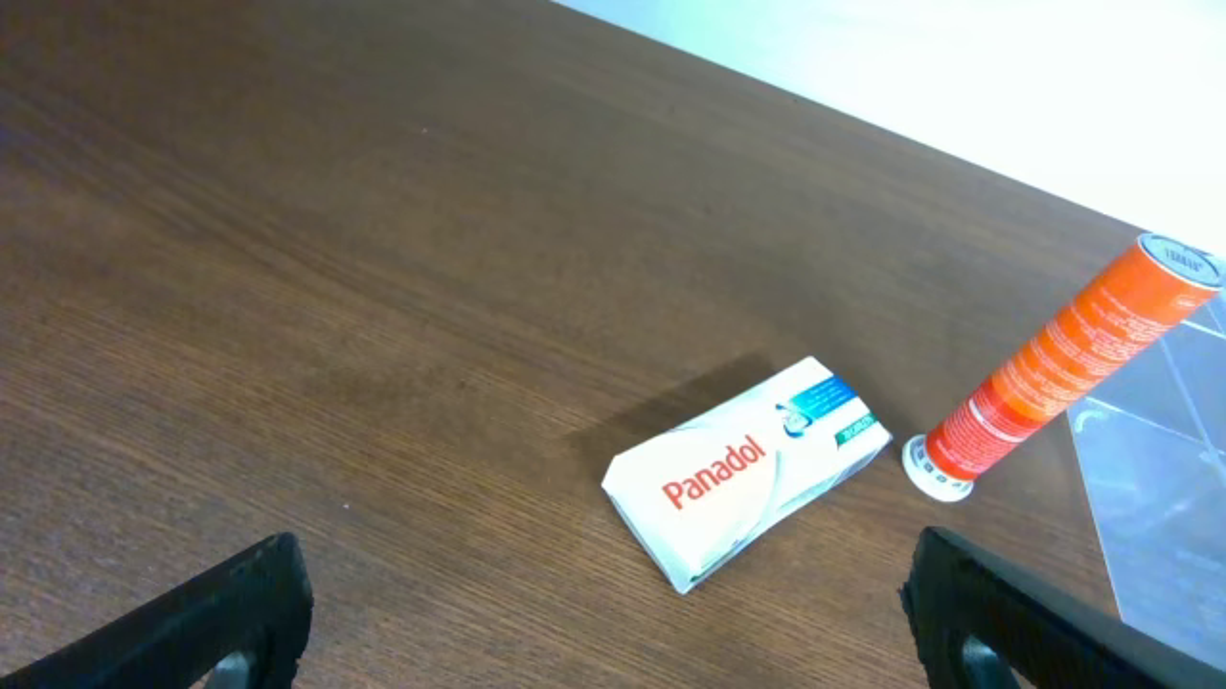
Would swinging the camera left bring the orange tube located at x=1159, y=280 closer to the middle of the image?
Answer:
no
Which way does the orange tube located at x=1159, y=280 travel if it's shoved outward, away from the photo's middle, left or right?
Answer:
right
